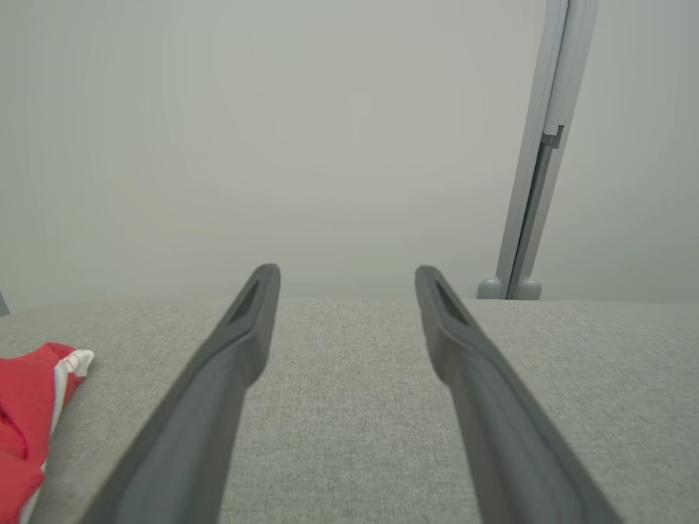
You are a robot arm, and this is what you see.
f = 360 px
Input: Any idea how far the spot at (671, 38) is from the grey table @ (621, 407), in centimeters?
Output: 55.5 cm
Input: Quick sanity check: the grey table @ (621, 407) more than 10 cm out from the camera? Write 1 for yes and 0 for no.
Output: 1
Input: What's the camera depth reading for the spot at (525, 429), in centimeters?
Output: 6.1 cm
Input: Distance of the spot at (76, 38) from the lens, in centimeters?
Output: 49.6 cm
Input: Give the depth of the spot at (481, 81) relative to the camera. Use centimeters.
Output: 50.0 cm
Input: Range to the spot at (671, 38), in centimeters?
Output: 45.9 cm
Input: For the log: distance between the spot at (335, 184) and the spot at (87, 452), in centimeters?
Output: 46.2 cm
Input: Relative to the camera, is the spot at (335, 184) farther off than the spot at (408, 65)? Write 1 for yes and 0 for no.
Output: 1
